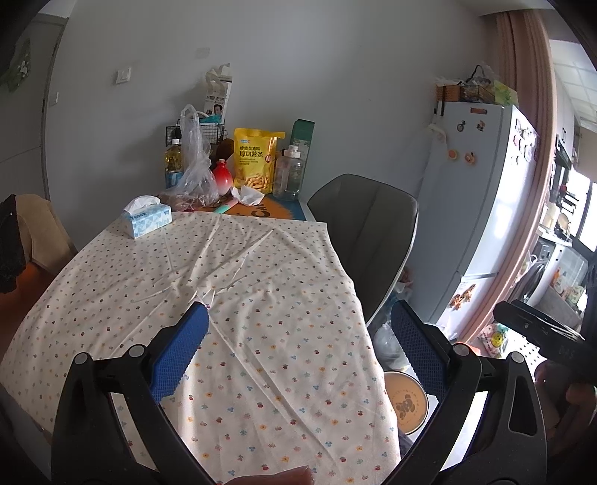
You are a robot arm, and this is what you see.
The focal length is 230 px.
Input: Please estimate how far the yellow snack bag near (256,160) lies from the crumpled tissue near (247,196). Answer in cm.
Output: 15.7
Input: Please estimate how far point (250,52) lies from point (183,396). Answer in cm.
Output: 127.7
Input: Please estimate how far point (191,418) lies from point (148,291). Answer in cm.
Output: 26.0
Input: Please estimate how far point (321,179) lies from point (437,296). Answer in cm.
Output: 90.0
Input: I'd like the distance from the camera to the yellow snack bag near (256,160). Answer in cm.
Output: 89.4
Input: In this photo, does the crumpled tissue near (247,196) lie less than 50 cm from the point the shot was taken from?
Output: nope
